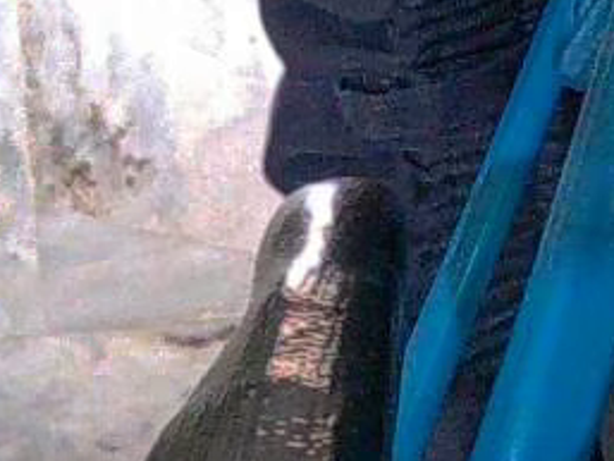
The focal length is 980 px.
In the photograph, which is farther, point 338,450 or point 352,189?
point 352,189

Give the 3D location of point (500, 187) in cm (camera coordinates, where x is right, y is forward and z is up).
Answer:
(2.6, 13.0, 0.6)

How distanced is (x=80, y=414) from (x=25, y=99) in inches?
19.06

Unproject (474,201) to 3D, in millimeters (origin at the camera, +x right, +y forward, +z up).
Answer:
(23, 133, 4)

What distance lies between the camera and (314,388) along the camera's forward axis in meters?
0.066

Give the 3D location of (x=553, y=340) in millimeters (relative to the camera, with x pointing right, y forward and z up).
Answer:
(17, 65, -7)

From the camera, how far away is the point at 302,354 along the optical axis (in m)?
0.069

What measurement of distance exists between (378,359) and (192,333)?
3.079 feet

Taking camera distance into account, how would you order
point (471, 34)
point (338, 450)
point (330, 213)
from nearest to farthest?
point (338, 450) → point (330, 213) → point (471, 34)

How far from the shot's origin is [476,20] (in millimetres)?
151

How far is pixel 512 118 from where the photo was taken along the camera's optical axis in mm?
129

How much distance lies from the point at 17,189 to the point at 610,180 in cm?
117.1

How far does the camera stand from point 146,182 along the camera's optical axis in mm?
1139

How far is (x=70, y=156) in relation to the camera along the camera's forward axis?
1197 millimetres

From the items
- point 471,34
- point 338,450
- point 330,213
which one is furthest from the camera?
point 471,34

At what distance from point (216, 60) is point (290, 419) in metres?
1.206

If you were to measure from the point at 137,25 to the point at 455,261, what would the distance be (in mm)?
1249

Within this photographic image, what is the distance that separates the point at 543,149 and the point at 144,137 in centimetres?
108.7

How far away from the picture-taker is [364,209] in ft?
0.276

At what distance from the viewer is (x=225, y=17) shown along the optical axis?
1291 mm

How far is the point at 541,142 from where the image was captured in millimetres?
127

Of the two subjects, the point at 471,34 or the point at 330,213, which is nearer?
the point at 330,213
